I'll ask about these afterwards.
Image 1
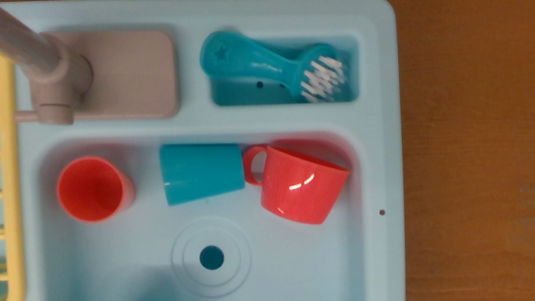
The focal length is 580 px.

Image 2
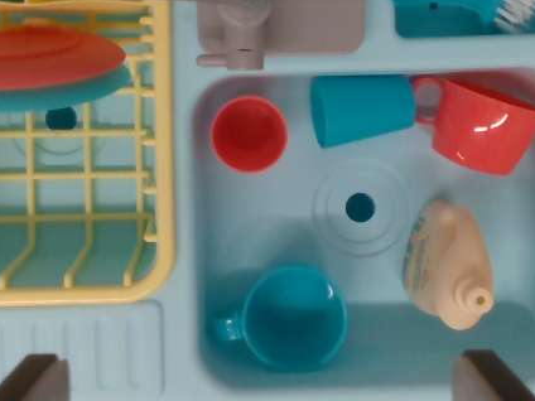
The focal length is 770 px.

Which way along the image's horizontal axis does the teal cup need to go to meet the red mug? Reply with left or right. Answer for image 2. Right
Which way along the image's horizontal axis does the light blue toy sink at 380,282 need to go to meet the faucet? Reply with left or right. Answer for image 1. Left
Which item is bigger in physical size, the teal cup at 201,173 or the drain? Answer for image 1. The teal cup
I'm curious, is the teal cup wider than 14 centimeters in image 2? No
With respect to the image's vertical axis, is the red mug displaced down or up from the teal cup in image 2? Up
